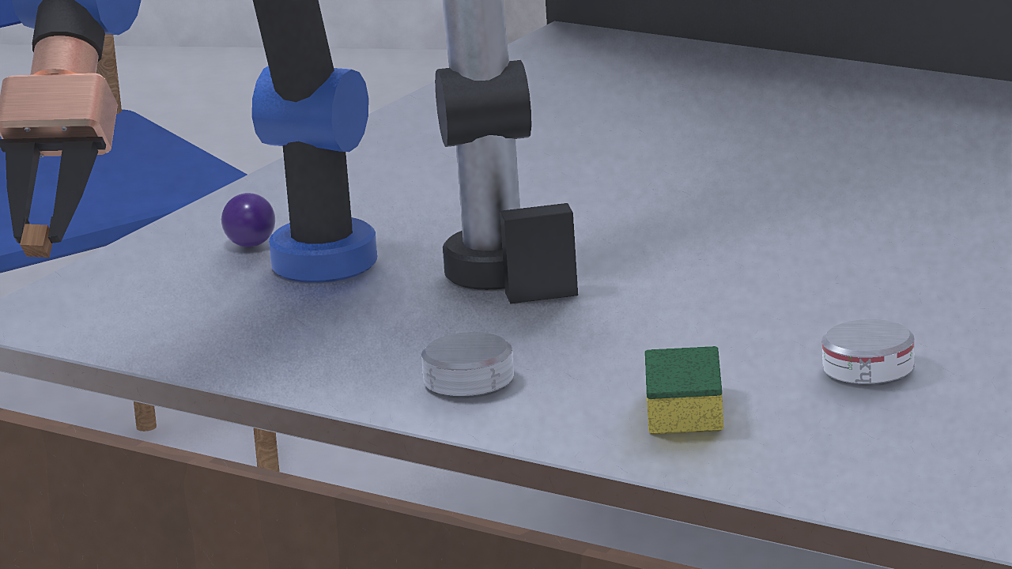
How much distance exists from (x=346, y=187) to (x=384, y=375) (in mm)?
313

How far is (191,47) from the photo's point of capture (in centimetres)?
643.6

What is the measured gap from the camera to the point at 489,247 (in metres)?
3.45

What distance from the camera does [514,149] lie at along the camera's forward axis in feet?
11.28

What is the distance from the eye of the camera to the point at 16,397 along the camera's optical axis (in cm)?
489.9

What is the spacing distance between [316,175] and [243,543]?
2.374ft

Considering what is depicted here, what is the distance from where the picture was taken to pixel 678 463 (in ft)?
9.93

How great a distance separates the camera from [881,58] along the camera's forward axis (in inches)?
159.36

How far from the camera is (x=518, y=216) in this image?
11.098 ft

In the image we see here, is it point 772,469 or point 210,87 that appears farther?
point 210,87

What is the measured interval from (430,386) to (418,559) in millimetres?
497

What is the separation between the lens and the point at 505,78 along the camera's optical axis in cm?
339.7

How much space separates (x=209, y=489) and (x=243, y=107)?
3.29 meters

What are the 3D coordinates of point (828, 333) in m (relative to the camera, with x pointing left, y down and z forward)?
(-0.298, 0.046, 3.191)

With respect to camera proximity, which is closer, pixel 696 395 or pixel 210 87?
pixel 696 395

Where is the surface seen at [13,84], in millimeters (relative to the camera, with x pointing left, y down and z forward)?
(440, -178, 3080)

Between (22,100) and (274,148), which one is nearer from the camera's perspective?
(22,100)
